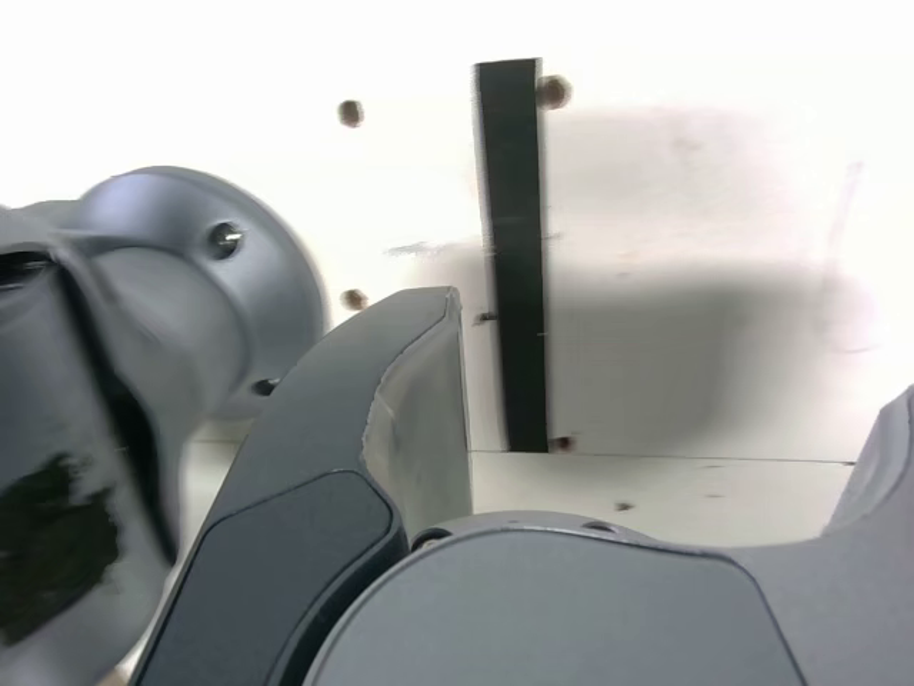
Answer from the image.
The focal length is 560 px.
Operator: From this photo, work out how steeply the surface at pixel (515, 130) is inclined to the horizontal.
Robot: about 0 deg
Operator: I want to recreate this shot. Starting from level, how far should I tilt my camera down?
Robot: about 59 deg
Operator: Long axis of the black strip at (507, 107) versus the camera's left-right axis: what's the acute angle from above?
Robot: about 84 deg
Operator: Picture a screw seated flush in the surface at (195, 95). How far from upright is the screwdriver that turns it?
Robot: about 0 deg
